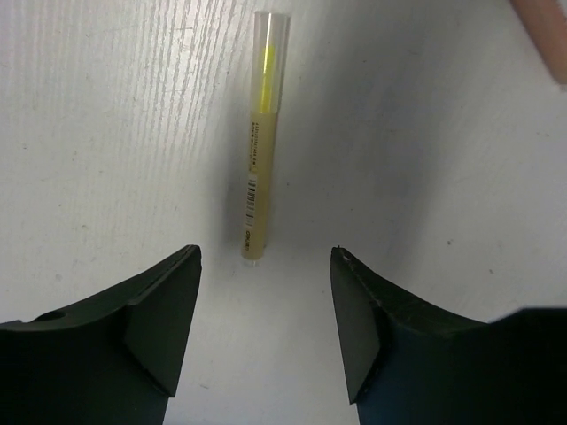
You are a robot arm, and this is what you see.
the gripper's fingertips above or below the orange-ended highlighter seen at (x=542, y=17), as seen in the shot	below
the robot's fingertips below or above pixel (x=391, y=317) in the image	above
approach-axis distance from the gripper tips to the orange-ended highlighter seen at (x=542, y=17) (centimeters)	6.5
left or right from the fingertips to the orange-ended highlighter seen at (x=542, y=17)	right
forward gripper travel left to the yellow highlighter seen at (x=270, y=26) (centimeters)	6.5
